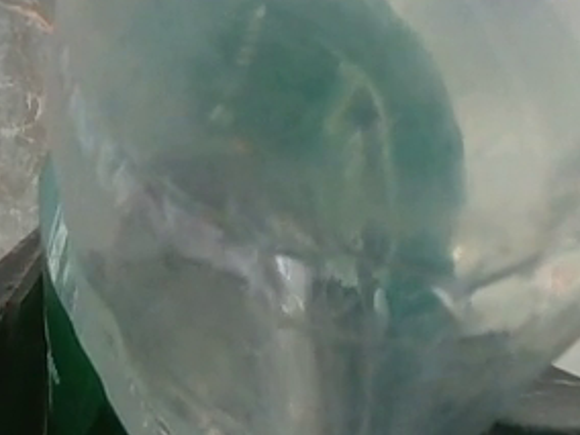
Question: what is distance of the point at (x=39, y=27) to the camera
Use centimeters. Just the number.
Answer: 52

Question: How much is the distance from the point at (x=460, y=413) to the point at (x=5, y=88) in centimeters? Just the number.
Answer: 46

Question: depth of the point at (x=15, y=52)
Use centimeters. Just the number.
Answer: 50

Question: Does the point at (x=5, y=88) lie farther from the camera than the point at (x=460, y=413)?
Answer: Yes.

